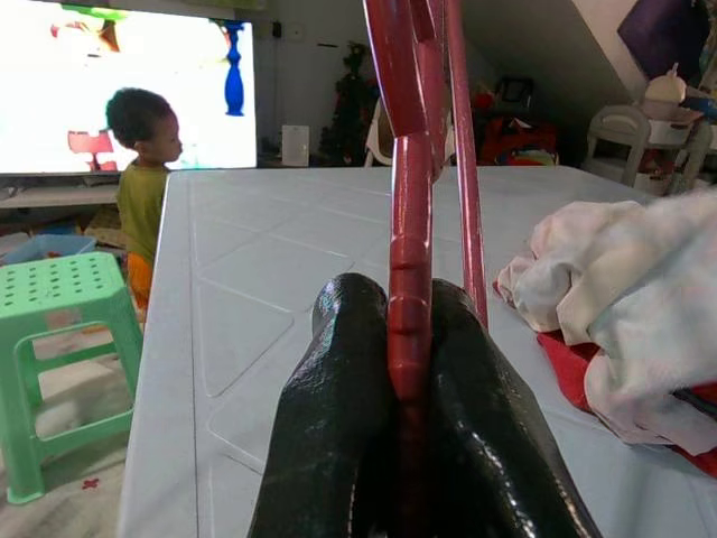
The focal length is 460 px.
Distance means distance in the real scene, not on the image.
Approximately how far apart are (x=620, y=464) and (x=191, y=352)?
0.756 feet

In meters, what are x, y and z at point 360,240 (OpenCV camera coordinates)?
(-0.004, -0.029, 0.461)

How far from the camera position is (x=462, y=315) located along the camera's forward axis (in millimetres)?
73

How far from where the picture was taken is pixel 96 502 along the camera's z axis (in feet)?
3.17

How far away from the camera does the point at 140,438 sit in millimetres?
202

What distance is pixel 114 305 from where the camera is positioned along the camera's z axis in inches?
37.05

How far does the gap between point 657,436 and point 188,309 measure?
0.28 m

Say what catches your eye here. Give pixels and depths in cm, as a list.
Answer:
- red bar (410, 280): 6.7 cm

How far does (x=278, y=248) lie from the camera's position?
42.9 cm

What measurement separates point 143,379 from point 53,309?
80.9 centimetres

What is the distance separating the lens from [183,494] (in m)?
0.18

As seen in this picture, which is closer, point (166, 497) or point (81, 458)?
point (166, 497)

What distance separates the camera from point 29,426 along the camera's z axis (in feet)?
3.02

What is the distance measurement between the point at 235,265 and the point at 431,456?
348mm

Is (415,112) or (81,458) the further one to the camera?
(81,458)

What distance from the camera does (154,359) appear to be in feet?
0.84

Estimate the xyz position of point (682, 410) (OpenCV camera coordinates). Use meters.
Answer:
(0.140, 0.062, 0.200)

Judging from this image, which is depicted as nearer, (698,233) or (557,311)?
(698,233)
